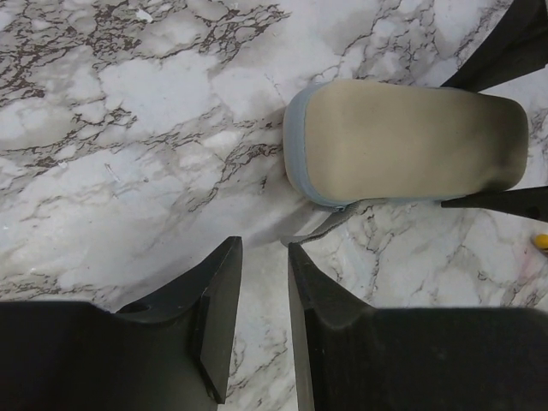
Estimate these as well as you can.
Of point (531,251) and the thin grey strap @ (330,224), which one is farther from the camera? Point (531,251)
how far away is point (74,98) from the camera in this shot 16 cm
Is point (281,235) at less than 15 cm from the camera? No
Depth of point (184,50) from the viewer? 19 cm
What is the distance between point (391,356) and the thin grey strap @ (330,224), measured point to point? 19 cm
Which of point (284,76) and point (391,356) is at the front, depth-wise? Point (391,356)
